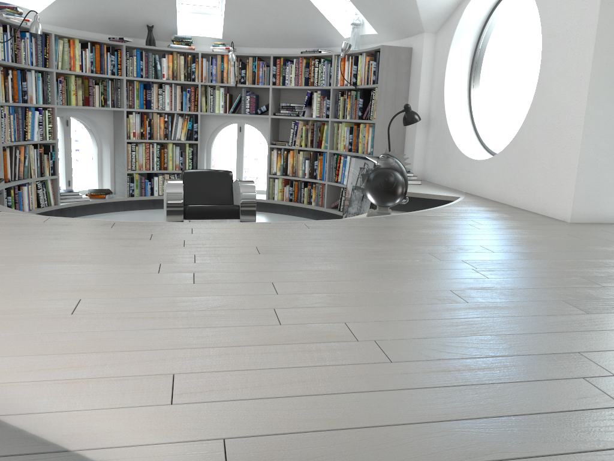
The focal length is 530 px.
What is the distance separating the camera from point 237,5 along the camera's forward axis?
6.47 metres

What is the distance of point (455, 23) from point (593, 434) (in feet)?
15.0

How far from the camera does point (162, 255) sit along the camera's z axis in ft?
7.17

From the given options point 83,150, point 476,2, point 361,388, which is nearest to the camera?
point 361,388

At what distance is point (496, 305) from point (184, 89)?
6161 mm

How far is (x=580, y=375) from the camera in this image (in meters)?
1.29

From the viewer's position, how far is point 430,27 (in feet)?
17.1

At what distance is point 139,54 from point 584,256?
18.7 ft

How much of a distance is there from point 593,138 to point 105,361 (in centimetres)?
321

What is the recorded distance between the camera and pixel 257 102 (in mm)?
7084

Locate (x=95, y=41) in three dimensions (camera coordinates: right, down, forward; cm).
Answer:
(-244, -200, 613)

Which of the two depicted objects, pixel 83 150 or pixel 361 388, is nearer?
pixel 361 388

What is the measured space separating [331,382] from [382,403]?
0.43ft

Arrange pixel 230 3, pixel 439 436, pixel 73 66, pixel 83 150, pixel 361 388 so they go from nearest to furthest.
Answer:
pixel 439 436, pixel 361 388, pixel 73 66, pixel 230 3, pixel 83 150

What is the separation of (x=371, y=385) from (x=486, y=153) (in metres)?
4.03

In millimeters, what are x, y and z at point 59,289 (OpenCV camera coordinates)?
(-799, 242, 1718)

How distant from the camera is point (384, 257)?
7.64 ft

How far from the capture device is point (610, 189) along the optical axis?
3450mm

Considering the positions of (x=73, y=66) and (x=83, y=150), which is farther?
(x=83, y=150)

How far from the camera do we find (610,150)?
134 inches

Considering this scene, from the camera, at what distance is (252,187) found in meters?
5.00

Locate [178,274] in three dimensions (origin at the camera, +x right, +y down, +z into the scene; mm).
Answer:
(-468, 217, 1945)

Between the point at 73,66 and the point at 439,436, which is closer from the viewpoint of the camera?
the point at 439,436
